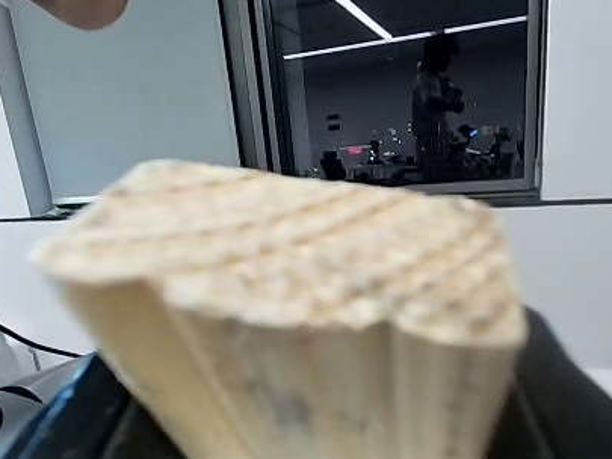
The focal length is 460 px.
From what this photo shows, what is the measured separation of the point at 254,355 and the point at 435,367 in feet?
0.08

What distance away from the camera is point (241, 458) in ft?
0.21

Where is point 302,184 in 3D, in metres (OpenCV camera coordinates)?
(0.000, -0.007, 0.073)

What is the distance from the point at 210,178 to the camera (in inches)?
2.86

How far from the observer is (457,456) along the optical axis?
6.3cm

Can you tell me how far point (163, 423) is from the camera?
0.07m

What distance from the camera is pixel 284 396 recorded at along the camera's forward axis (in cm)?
5.9

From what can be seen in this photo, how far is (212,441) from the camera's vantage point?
0.07m

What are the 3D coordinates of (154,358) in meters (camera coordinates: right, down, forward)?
(-0.020, 0.017, 0.062)

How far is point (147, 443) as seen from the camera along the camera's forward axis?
0.06 metres

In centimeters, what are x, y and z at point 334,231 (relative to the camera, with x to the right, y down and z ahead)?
(0.4, 0.0, 6.6)

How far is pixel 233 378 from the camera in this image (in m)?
0.06

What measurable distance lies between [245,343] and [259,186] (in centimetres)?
2.5

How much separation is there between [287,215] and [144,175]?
2.3cm

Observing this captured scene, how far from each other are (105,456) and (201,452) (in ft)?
0.05

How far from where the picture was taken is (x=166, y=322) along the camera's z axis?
0.06 m
